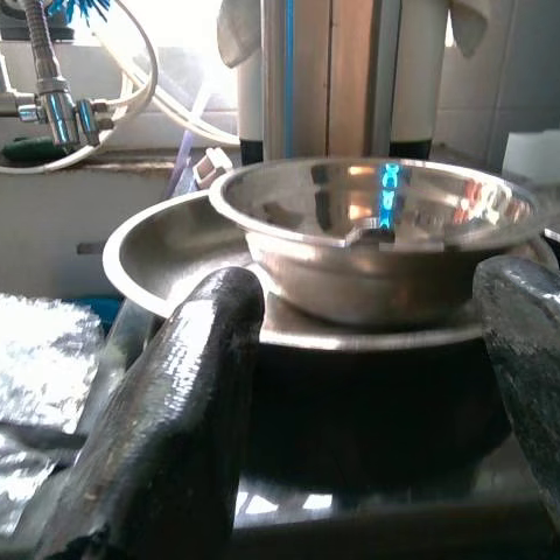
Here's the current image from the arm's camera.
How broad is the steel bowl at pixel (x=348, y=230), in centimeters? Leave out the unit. 10.1
